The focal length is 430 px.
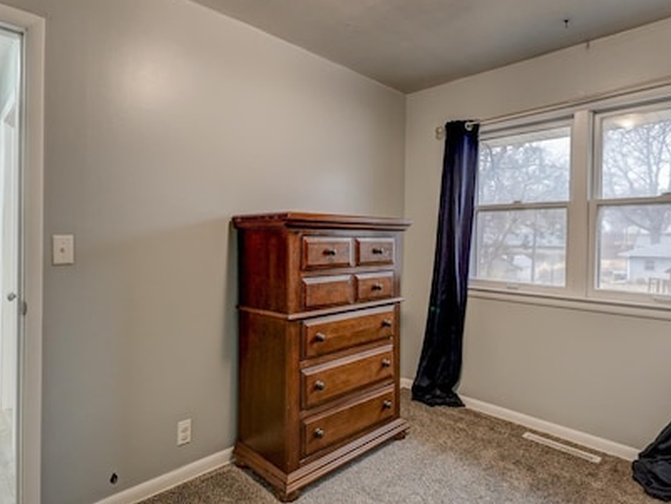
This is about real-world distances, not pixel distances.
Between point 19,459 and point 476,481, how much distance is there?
2.07 metres

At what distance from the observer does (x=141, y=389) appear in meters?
1.89

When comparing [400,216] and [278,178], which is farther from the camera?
[400,216]

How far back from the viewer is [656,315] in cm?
247

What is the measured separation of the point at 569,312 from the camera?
9.12ft

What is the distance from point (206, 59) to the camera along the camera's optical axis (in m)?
2.08

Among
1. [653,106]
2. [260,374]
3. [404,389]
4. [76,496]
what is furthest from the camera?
[404,389]

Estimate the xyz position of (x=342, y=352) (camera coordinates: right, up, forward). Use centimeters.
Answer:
(2, -52, 224)

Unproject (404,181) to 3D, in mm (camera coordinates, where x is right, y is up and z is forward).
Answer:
(529, 575, 3519)

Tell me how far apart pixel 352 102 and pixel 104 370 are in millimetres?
2272

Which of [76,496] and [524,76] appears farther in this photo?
[524,76]

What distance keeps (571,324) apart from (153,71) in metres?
2.75

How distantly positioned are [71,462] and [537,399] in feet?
8.77

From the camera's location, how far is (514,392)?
3.00 meters

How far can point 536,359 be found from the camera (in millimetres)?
2909

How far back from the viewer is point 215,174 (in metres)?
2.14

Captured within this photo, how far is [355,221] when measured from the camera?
219 centimetres

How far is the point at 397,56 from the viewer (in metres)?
2.77

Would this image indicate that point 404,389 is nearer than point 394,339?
No

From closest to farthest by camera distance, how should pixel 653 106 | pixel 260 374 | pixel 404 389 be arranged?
pixel 260 374, pixel 653 106, pixel 404 389

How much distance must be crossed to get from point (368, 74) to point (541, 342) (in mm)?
2143

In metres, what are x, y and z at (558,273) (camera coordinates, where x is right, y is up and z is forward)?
(1.39, -0.13, 2.89)

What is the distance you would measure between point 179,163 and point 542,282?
239cm
